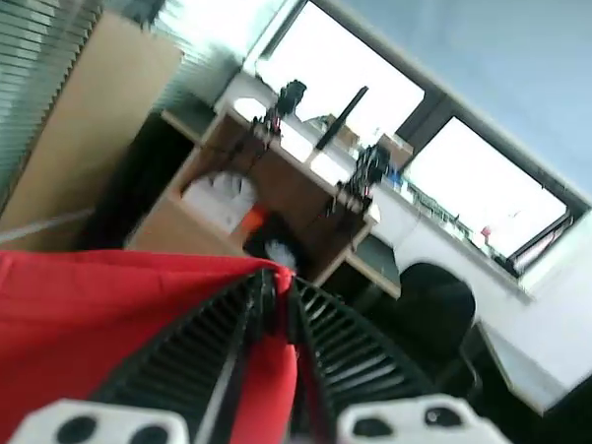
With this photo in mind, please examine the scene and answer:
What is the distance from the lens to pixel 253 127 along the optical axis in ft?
4.438

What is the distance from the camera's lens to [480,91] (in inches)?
85.08

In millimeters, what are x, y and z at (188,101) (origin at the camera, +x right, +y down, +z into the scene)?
(-474, -531, 1969)

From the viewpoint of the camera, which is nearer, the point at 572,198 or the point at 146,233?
the point at 146,233

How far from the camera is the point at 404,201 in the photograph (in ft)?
7.478

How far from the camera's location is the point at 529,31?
6.771ft

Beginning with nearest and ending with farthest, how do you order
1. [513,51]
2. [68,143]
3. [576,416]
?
[68,143] → [576,416] → [513,51]

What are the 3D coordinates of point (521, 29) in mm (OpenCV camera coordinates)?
(1059, -907, 2068)

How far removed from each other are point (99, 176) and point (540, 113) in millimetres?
1988

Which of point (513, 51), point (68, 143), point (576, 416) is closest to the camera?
point (68, 143)

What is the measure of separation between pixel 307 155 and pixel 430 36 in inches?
45.76

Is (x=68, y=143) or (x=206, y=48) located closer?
(x=68, y=143)

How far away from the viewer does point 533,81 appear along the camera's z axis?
2106 mm

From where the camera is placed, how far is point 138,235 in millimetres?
1348

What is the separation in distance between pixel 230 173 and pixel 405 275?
3.840ft

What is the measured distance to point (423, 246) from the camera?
2328mm

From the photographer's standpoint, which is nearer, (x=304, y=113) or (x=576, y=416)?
(x=576, y=416)

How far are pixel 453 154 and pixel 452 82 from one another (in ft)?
1.193

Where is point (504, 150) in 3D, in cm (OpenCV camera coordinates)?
(104.7, -36.1, 221.5)

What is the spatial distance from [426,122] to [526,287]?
101.7cm

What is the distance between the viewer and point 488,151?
2.272m

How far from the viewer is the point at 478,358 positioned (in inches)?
85.61

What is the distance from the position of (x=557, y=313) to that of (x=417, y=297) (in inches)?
32.89
